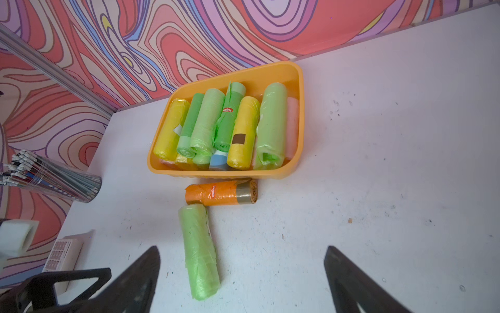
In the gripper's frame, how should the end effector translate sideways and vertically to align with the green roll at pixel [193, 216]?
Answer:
Shift 9.4 cm left and 15.8 cm down.
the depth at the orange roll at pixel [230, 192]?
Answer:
Depth: 33.8 cm.
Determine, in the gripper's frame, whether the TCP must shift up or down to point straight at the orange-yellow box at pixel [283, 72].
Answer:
It's up in the gripper's frame.
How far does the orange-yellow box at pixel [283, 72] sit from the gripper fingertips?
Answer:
The gap is 39.0 cm.
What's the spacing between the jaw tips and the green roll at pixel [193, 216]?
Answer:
About 26.3 cm straight-line.
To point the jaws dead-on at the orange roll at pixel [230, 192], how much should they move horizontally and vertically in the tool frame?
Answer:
Move 2.4 cm left and 12.2 cm down.
